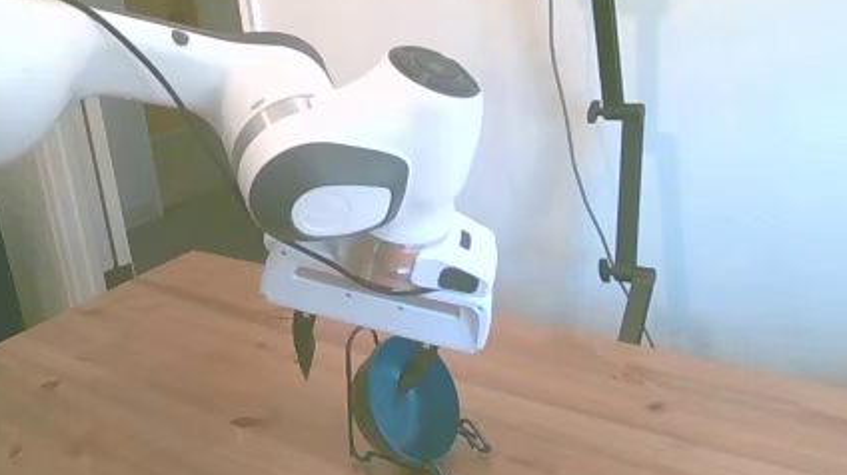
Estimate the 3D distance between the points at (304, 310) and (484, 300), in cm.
16.0
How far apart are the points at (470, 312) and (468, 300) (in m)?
0.02
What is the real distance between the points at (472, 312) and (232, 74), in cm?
27.1
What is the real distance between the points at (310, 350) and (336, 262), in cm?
11.9
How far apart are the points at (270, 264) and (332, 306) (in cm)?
6.5
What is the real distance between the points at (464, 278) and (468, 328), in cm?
6.8
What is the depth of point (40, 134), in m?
0.46
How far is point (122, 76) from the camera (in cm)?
55.3
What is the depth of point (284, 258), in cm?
65.6
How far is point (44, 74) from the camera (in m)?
0.43
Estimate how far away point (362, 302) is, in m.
0.67
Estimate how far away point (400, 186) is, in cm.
53.9
